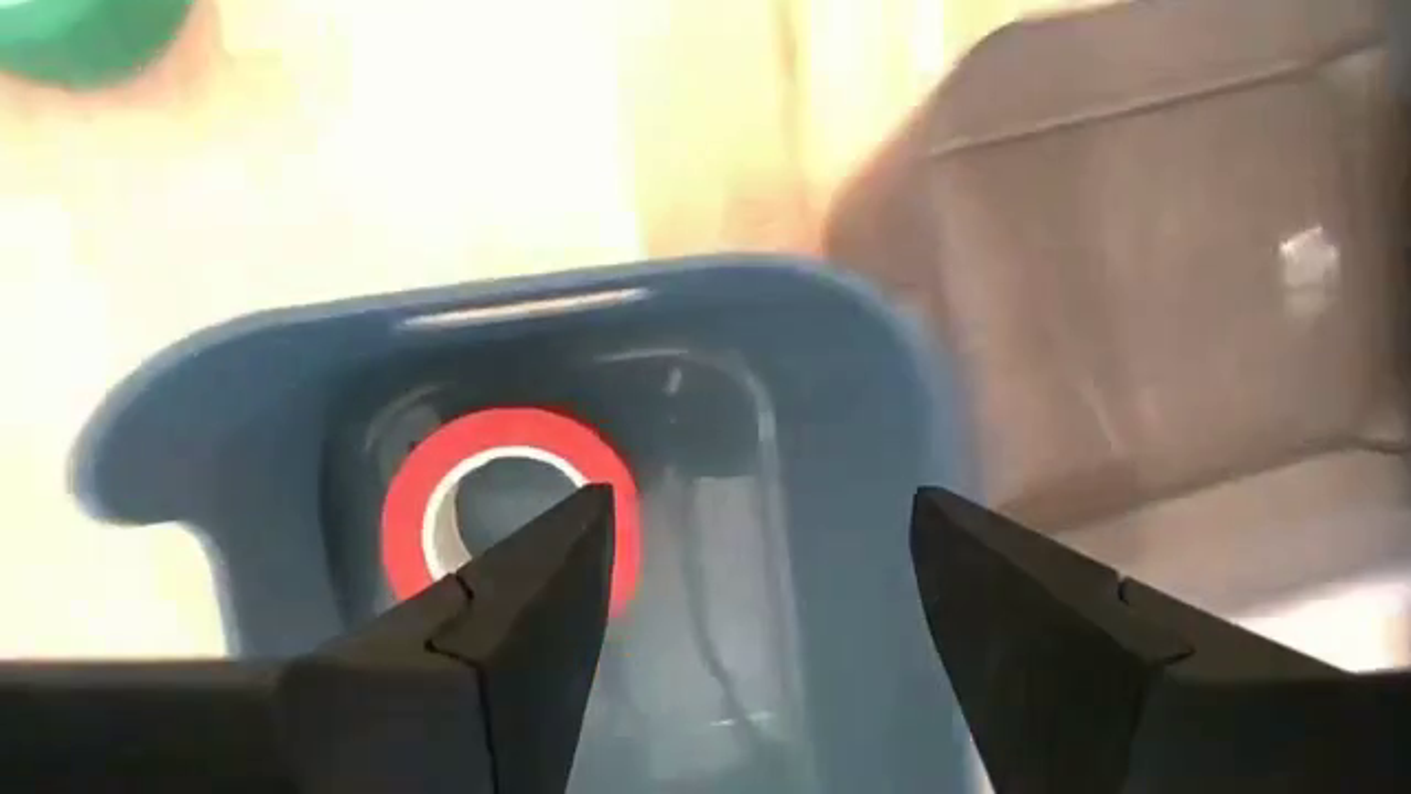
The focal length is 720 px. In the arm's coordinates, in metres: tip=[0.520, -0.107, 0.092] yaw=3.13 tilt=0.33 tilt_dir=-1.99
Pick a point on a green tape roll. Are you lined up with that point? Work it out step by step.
Green tape roll: pixel (76, 43)
Spot straight below the gripper: (690, 438)
Offset right in the picture ≈ -0.148 m
Offset up in the picture ≈ 0.097 m
Picture right, in the arm's axes = (cos(yaw), sin(yaw)) = (cos(3.13), sin(3.13)) = (-1.000, 0.012)
Picture up, in the arm's axes = (-sin(yaw), cos(yaw)) = (-0.012, -1.000)
Move = offset right * picture right + offset up * picture up = -0.148 * (-1.000, 0.012) + 0.097 * (-0.012, -1.000) = (0.147, -0.099) m
Target = tip + move = (0.520, -0.107) + (0.147, -0.099) = (0.667, -0.206) m
Length of the move = sqrt(0.147^2 + (-0.099)^2) = 0.177 m
Lined up (within 0.02 m)? 0.177 >= 0.02, so no
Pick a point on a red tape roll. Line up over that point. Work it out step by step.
Red tape roll: pixel (497, 428)
Spot straight below the gripper: (690, 438)
Offset right in the picture ≈ -0.051 m
Offset up in the picture ≈ 0.006 m
Picture right, in the arm's axes = (cos(yaw), sin(yaw)) = (cos(3.13), sin(3.13)) = (-1.000, 0.012)
Picture up, in the arm's axes = (-sin(yaw), cos(yaw)) = (-0.012, -1.000)
Move = offset right * picture right + offset up * picture up = -0.051 * (-1.000, 0.012) + 0.006 * (-0.012, -1.000) = (0.051, -0.007) m
Target = tip + move = (0.520, -0.107) + (0.051, -0.007) = (0.571, -0.114) m
Length of the move = sqrt(0.051^2 + (-0.007)^2) = 0.051 m
Lined up before the move (within 0.02 m)? 0.051 >= 0.02, so no
